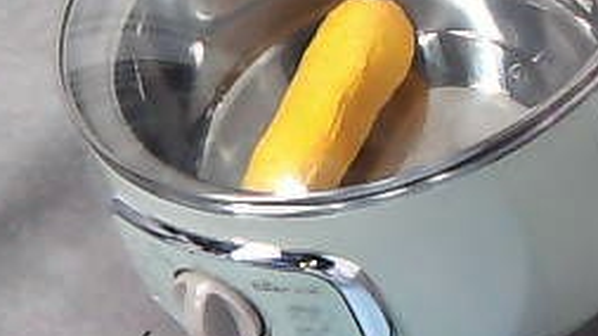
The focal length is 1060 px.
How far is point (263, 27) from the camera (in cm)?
49.5
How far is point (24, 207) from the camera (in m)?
0.593
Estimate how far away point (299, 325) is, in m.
0.385
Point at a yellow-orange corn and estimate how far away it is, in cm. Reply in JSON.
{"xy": [332, 91], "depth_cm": 44.9}
